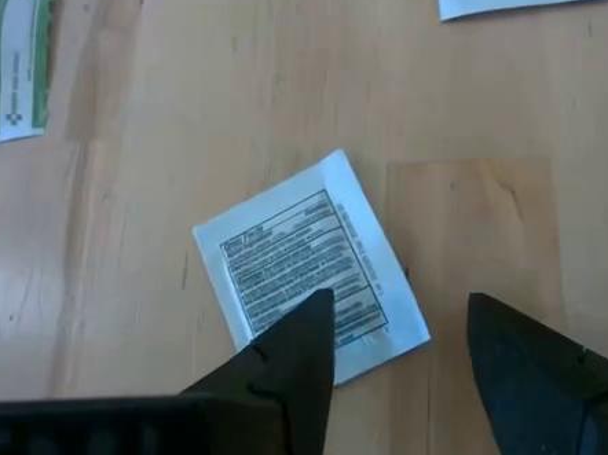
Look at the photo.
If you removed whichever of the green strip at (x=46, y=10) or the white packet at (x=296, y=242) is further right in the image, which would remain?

the green strip

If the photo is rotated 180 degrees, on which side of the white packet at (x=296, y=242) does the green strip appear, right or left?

right

